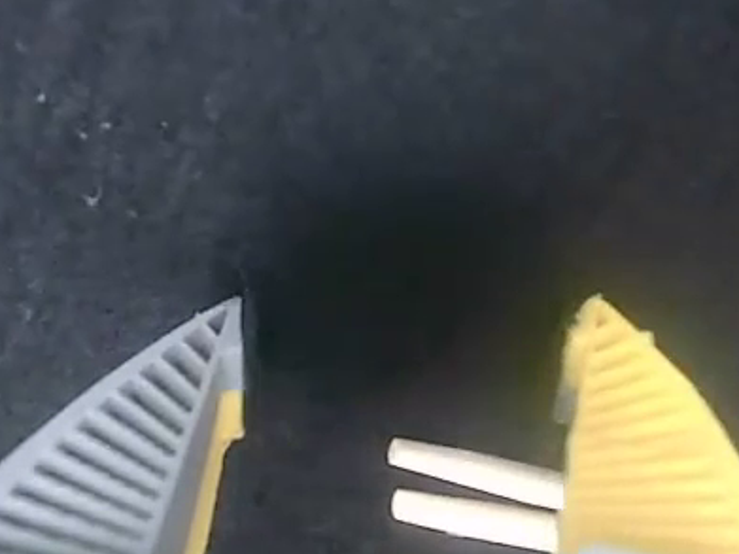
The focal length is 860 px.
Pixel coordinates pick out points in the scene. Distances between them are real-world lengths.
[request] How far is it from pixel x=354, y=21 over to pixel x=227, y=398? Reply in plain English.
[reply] The direct distance between pixel x=354, y=21 and pixel x=227, y=398 works out to 5.1 cm.
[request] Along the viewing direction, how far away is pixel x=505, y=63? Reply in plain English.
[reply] The distance from the camera to pixel x=505, y=63 is 10.8 cm.
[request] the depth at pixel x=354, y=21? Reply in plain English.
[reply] Pixel x=354, y=21 has a depth from the camera of 10.5 cm.
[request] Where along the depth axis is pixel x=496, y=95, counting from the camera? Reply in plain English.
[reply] Pixel x=496, y=95 lies at roughly 11.0 cm from the camera.
